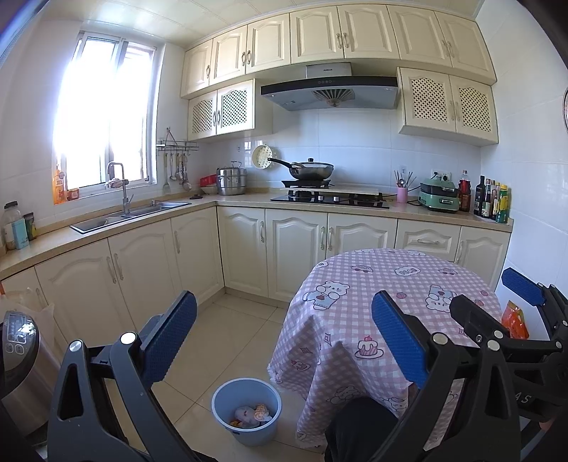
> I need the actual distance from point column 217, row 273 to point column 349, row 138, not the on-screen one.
1.5 meters.
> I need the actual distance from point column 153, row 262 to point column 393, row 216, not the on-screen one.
1.4 meters.
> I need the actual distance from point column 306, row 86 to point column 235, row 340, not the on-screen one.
1.7 meters.
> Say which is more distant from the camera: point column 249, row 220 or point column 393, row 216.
Point column 249, row 220.
